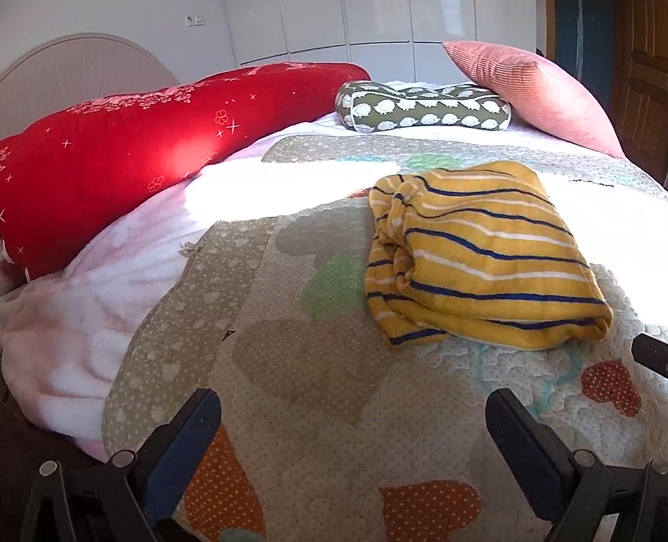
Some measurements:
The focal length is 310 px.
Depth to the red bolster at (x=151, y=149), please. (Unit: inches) 19.1 in.
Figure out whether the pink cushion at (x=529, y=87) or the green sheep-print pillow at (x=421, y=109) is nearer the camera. The pink cushion.
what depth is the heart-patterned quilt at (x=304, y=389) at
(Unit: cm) 20.1 cm.
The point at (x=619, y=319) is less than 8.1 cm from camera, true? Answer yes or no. No.
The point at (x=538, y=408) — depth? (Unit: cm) 16.4 cm.
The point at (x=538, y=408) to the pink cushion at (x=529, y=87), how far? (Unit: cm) 59.4 cm.
